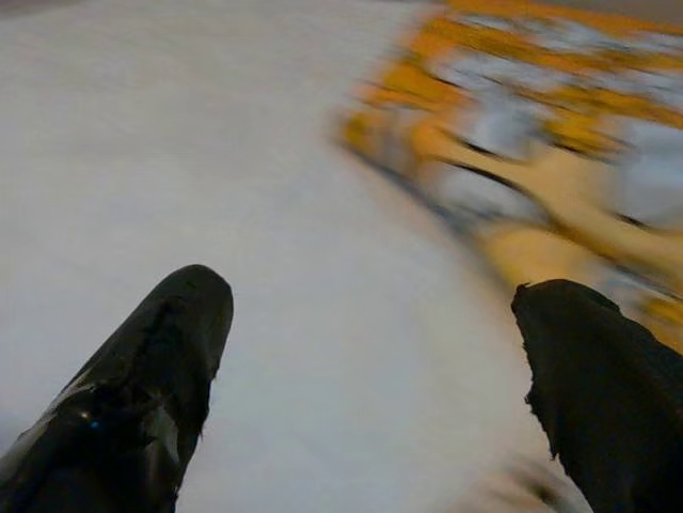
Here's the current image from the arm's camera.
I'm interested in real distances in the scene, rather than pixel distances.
<question>How long would a straight line from the spot at (141, 123) to the spot at (575, 33) be? Say it as you would aloud.</question>
<answer>seventy-nine centimetres</answer>
<question>How long would a straight line from the spot at (19, 305) to the spot at (502, 74) be? Say it as you would aloud.</question>
<answer>sixty-two centimetres</answer>
<question>How long would a straight line from the spot at (465, 276) to the spot at (635, 296) be? Say it as you would aloud.</question>
<answer>eleven centimetres</answer>
<question>Give me the range from the camera to the spot at (19, 305). Say it as you would aloud.</question>
<answer>thirty centimetres</answer>
<question>Depth of the spot at (448, 410) from the viewer? Say it as you would aloud.</question>
<answer>twenty-five centimetres</answer>
<question>Give me the depth of the spot at (575, 33). Say it as you would aloud.</question>
<answer>eighty-one centimetres</answer>
<question>Say which is nearer to the lens: the spot at (635, 296) or the spot at (465, 276).</question>
<answer>the spot at (635, 296)</answer>
